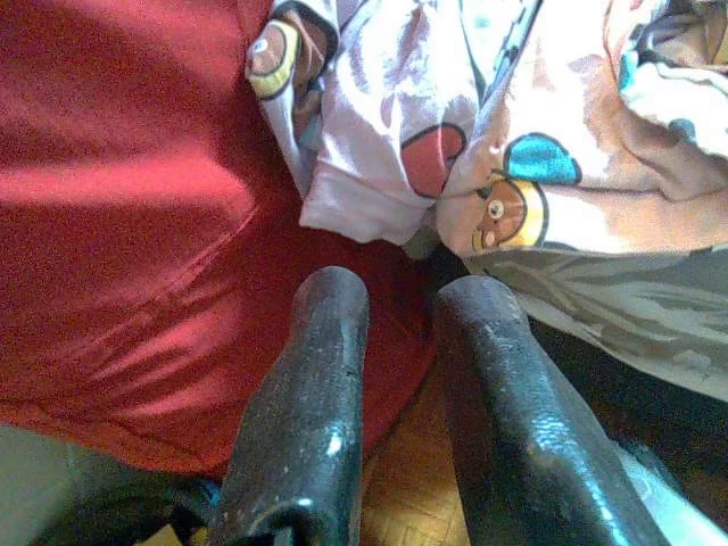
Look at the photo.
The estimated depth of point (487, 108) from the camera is 0.336 m.
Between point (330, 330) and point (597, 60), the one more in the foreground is point (330, 330).
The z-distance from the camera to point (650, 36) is 0.299 m.
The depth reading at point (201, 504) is 0.471 m.
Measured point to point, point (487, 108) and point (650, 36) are 0.112 m apart.
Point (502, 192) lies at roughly 0.309 m from the camera.
